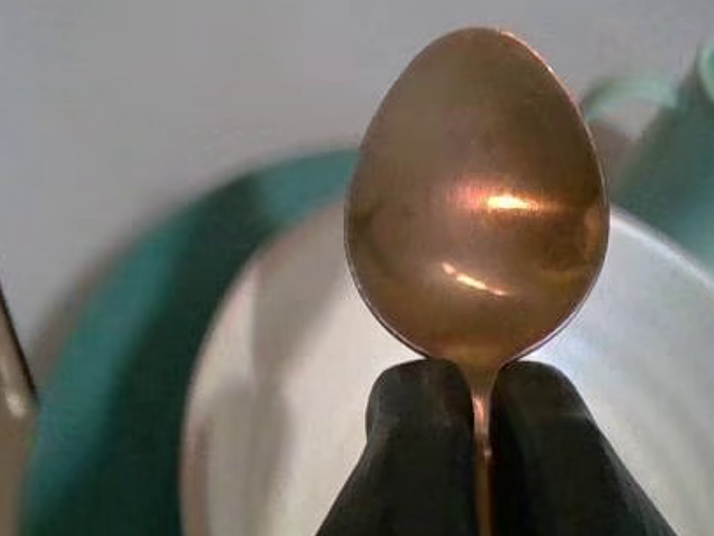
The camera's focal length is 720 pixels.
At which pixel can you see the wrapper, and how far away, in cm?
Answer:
I can't spot any wrapper.
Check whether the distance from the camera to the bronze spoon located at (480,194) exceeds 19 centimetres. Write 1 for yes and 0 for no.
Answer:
0
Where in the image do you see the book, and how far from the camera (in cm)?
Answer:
I can't answer that: there isn't a book in the photo.
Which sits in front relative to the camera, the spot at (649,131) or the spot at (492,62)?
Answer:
The nearer one is the spot at (492,62).
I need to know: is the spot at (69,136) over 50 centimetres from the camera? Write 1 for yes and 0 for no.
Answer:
0
